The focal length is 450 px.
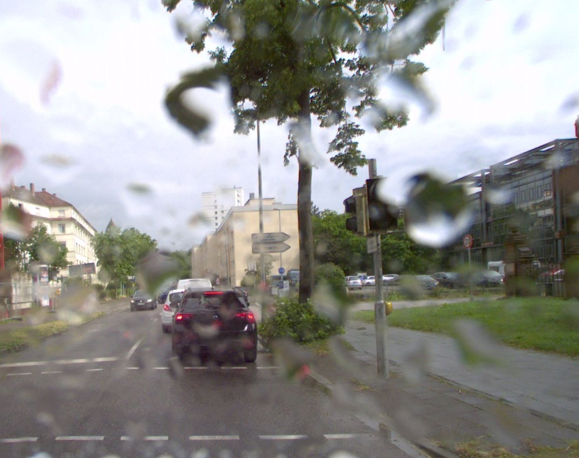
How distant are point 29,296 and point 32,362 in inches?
890

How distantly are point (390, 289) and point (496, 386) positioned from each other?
3511cm

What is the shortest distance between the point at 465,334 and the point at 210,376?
6.14 metres

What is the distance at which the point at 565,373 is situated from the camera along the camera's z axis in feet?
23.2

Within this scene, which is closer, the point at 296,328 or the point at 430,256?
the point at 296,328

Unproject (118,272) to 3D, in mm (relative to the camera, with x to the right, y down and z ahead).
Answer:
(-24310, 5747, 60545)

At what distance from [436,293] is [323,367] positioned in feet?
86.9

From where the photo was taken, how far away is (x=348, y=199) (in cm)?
770

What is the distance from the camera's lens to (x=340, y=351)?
9748 mm

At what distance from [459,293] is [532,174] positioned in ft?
140

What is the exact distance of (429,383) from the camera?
671cm

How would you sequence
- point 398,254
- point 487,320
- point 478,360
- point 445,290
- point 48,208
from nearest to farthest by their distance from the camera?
point 478,360
point 487,320
point 445,290
point 48,208
point 398,254

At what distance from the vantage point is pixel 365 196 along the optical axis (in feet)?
24.1

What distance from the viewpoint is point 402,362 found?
8.27 m

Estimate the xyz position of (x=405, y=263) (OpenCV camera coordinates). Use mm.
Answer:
(18069, 6184, 83648)

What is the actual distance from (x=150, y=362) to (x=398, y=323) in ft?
28.0

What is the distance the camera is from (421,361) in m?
8.28

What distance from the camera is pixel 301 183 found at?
11.3 metres

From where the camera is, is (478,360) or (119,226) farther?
(119,226)

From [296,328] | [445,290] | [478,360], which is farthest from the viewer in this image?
[445,290]

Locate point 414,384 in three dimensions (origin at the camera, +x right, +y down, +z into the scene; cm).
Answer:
(163, 215, 673)

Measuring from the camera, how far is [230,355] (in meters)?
8.78

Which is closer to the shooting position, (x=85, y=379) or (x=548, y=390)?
(x=548, y=390)
